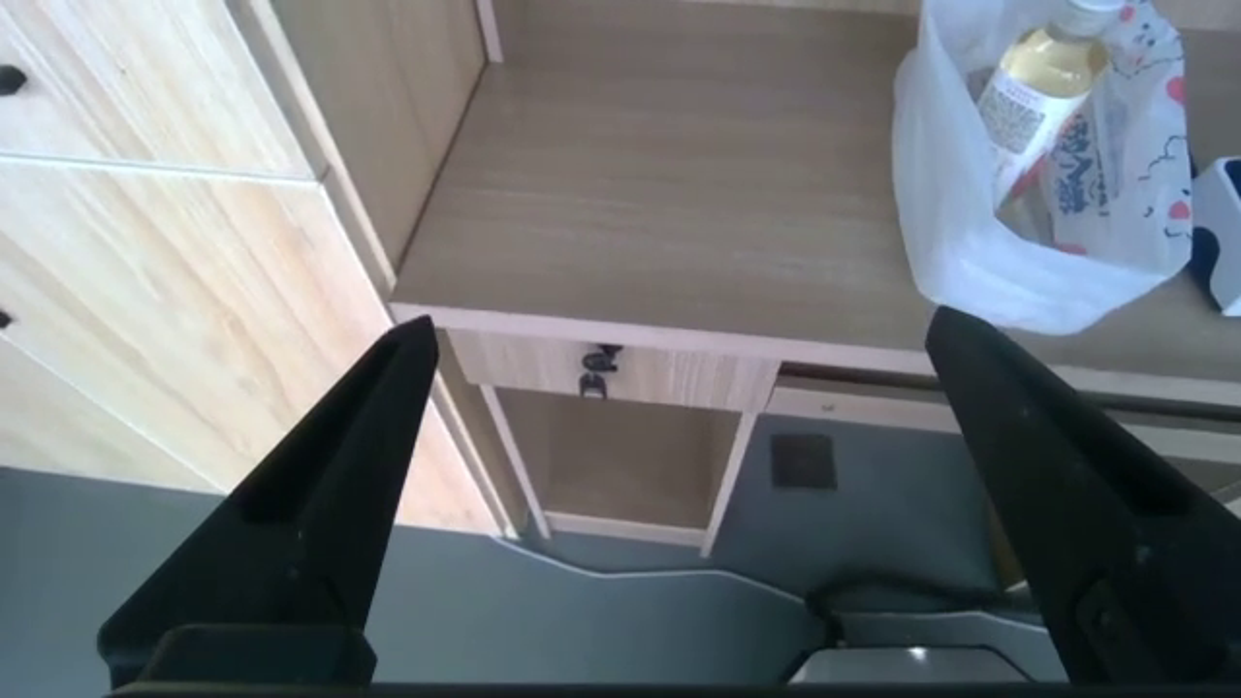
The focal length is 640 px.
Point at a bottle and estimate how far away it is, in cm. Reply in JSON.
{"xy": [1053, 64], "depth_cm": 43.6}
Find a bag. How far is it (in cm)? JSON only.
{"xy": [1036, 287], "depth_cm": 41.6}
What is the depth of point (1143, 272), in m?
0.39
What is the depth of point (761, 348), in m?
0.48
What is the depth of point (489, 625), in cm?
102.8
